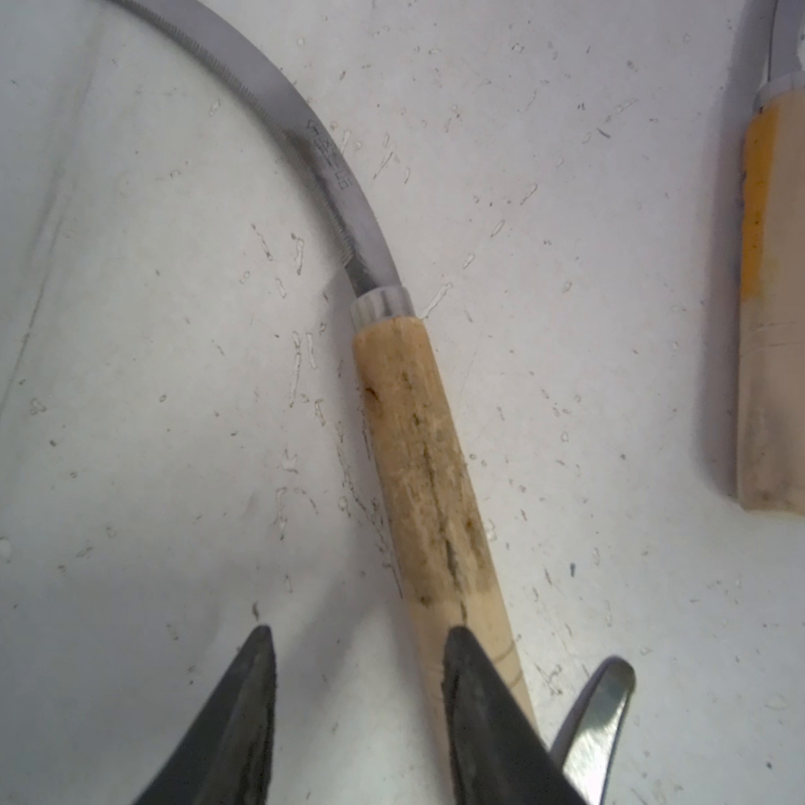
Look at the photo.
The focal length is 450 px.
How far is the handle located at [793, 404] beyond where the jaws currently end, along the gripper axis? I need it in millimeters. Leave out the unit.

48

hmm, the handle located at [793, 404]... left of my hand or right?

right

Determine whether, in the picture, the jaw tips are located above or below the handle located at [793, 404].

below

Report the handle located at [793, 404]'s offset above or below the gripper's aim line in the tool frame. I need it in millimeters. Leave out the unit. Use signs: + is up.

30

